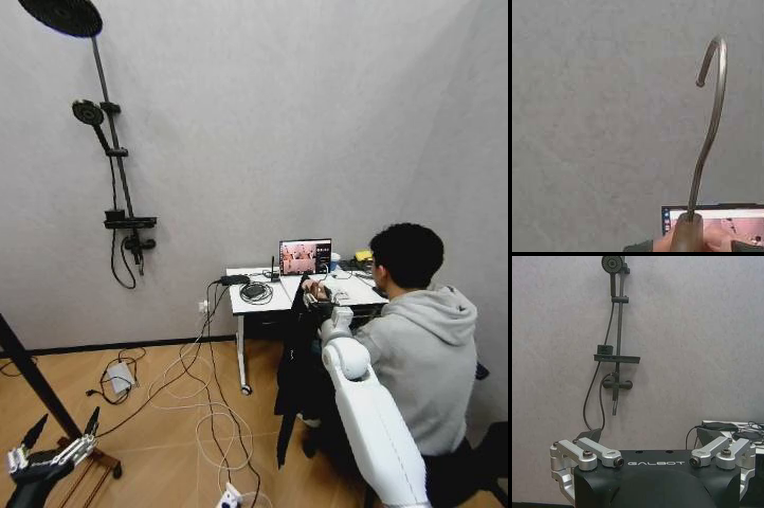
The range from the camera to the point at [696, 122] is 103.5 centimeters.
The depth of the point at [704, 107] is 103.5 centimeters.
The point at [702, 2] has a depth from the camera of 104.7 centimeters.
The image puts the point at [609, 157] at a depth of 101.5 centimeters.
The camera is separated from the point at [516, 197] by 99.4 centimeters.
Relative to the camera, the point at [669, 199] sits at a depth of 101.8 centimeters.
Relative to the camera, the point at [615, 213] sits at a depth of 101.1 centimeters.
